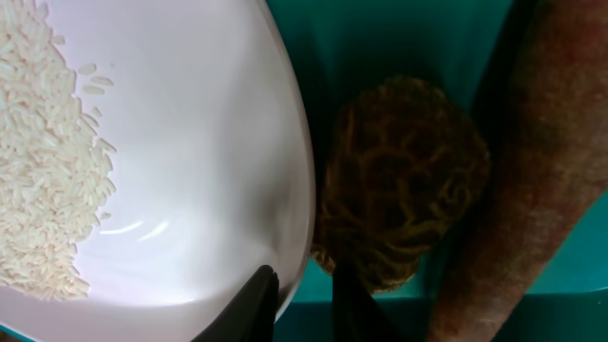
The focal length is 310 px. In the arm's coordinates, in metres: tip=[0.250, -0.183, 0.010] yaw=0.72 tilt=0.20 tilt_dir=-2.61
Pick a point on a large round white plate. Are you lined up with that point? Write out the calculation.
Large round white plate: at (210, 205)
Going straight down, the gripper lands at: (310, 250)
Offset right in the picture ≈ -0.038 m
Offset up in the picture ≈ 0.011 m
Picture right, in the arm's axes = (cos(yaw), sin(yaw)) = (cos(0.72), sin(0.72)) = (0.752, 0.659)
Picture up, in the arm's axes = (-sin(yaw), cos(yaw)) = (-0.659, 0.752)
Move = offset right · picture right + offset up · picture up = -0.038 · (0.752, 0.659) + 0.011 · (-0.659, 0.752) = (-0.036, -0.017) m
Goal = tip + move = (0.250, -0.183) + (-0.036, -0.017) = (0.214, -0.200) m
Distance to move = √((-0.036)² + (-0.017)²) = 0.040 m
Lined up (within 0.02 m)? 0.040 ≥ 0.02, so no
